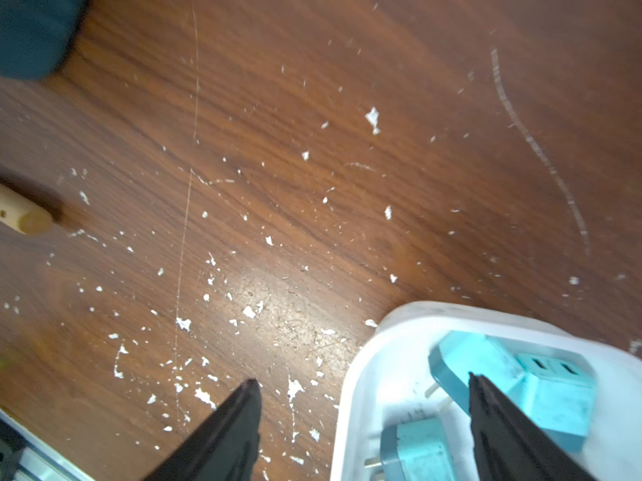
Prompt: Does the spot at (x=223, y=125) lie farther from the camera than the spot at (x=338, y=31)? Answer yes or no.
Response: Yes.

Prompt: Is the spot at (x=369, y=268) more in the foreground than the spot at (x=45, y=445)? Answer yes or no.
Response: Yes.

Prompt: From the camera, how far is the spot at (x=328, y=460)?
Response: Approximately 22.3 centimeters.

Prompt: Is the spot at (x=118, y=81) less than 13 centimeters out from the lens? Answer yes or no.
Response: No.

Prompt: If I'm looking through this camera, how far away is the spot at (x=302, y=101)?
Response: Approximately 19.8 centimeters.

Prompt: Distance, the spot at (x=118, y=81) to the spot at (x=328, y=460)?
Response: Approximately 33.5 centimeters.

